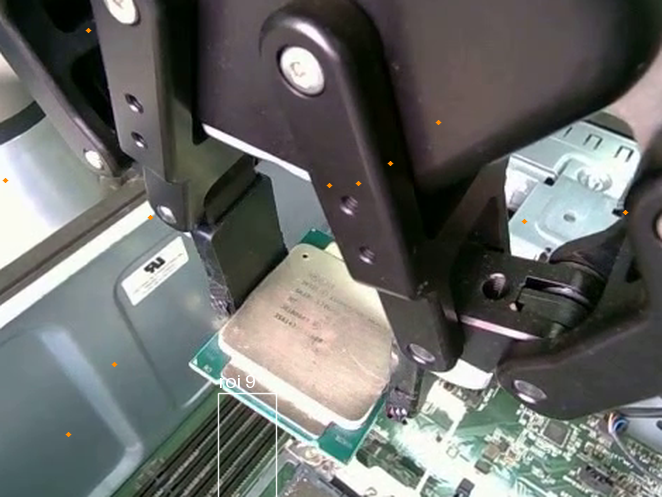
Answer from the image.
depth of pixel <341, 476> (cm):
28
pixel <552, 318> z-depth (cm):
10
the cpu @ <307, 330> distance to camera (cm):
15
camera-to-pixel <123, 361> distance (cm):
24
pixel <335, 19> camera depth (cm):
6
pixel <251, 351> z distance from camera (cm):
15
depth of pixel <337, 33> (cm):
6
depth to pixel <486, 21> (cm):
6
